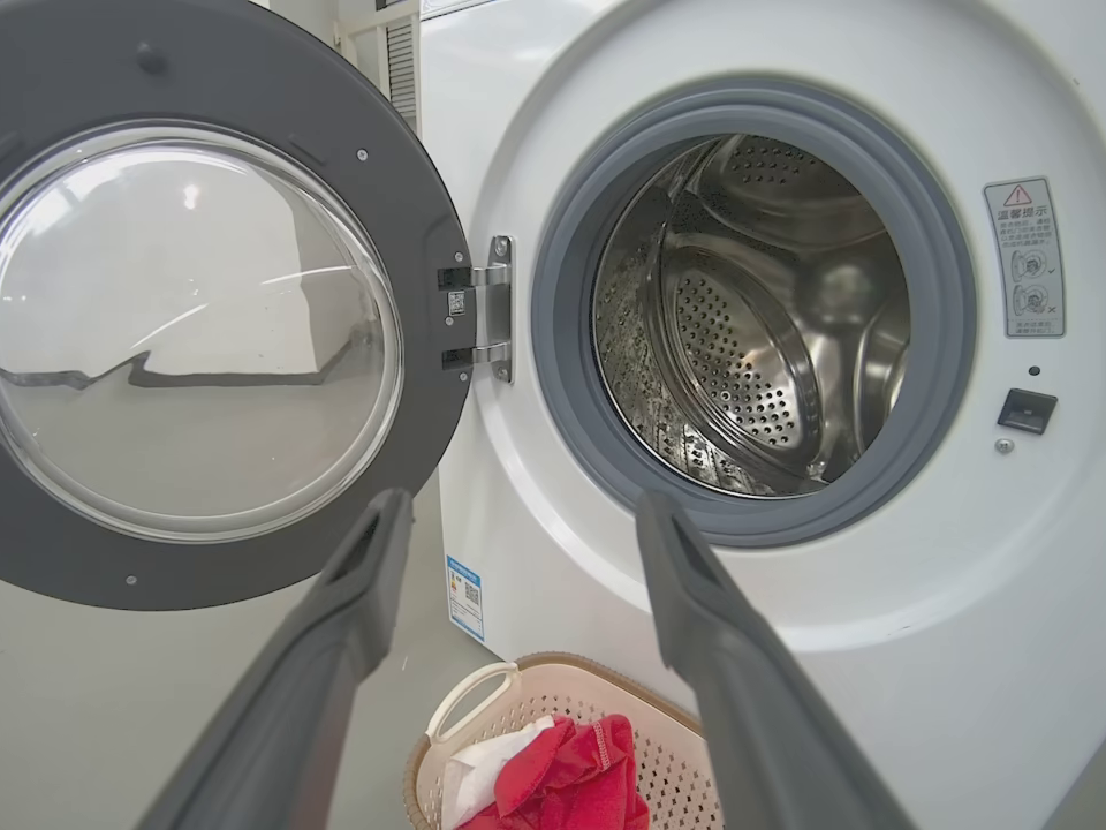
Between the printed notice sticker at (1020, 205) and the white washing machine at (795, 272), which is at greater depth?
Between the printed notice sticker at (1020, 205) and the white washing machine at (795, 272), the one lying at greater depth is the white washing machine.
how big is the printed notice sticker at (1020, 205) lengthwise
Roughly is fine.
The estimate for the length of the printed notice sticker at (1020, 205) is 3 inches.
